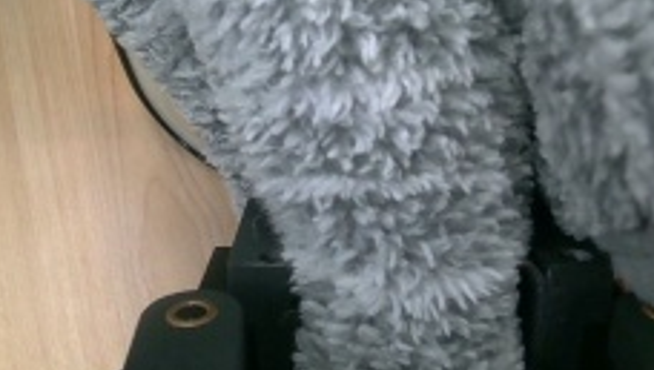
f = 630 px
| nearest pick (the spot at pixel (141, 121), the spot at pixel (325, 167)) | spot at pixel (325, 167) |
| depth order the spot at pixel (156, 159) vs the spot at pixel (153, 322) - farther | spot at pixel (156, 159) |
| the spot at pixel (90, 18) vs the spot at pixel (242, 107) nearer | spot at pixel (242, 107) |
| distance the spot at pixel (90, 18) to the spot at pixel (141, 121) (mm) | 54 |
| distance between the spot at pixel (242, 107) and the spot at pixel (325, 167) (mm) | 12 |
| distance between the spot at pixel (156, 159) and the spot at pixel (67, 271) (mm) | 48 |
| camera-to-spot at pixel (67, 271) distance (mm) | 215 |
